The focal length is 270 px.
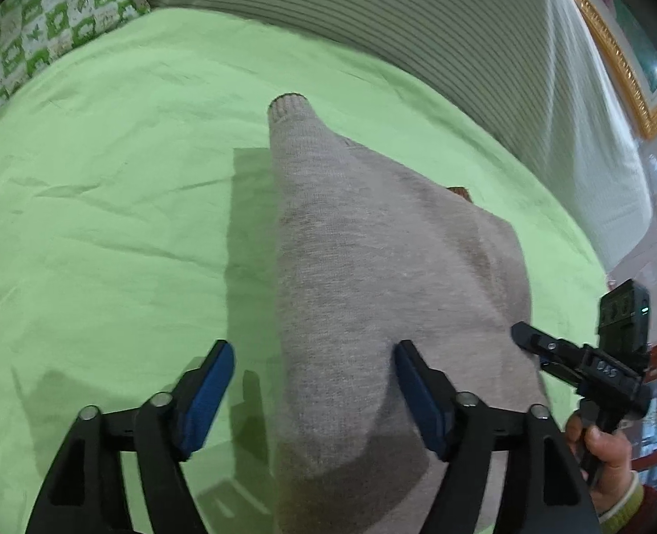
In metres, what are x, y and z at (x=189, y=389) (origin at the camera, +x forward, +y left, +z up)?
(0.073, 0.044, -0.039)

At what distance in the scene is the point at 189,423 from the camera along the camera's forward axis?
6.2 cm

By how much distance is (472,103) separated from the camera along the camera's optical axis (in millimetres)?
319

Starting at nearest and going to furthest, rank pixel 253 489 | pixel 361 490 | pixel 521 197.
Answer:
pixel 361 490, pixel 253 489, pixel 521 197

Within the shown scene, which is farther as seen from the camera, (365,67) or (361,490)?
(365,67)

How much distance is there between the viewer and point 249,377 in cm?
15.1

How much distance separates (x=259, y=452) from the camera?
13.4 centimetres

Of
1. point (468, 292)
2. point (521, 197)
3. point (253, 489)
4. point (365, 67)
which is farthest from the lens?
point (521, 197)

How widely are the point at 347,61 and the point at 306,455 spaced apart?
0.38 meters

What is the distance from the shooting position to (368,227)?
0.13 metres

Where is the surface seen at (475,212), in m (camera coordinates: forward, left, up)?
(0.206, -0.124, 0.046)

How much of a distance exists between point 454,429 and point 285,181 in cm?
13.1

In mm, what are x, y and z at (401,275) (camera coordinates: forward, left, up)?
(134, -36, -4)

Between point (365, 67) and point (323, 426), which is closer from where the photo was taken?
point (323, 426)

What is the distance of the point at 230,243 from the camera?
0.18 m

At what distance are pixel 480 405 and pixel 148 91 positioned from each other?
1.093 ft

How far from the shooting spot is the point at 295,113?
0.16 m

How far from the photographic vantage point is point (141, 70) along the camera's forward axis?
195 millimetres

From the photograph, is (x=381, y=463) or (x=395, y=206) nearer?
(x=381, y=463)

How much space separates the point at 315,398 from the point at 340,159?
124 mm

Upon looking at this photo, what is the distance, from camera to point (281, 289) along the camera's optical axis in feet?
0.40

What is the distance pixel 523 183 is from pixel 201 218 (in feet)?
1.67

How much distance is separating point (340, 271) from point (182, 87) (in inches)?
9.58
